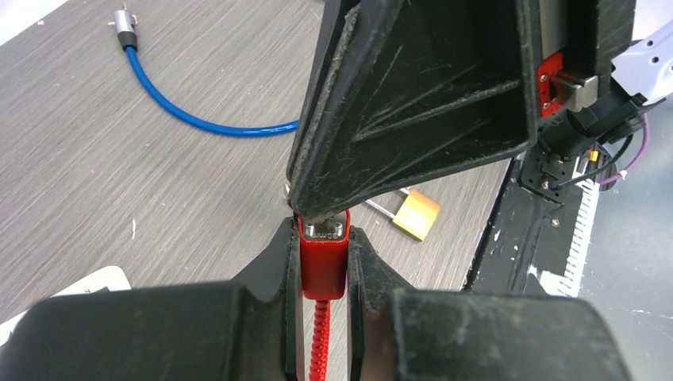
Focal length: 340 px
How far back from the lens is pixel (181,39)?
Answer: About 521 millimeters.
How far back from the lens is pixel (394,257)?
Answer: About 426 millimeters.
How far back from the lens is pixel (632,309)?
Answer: About 436 millimeters.
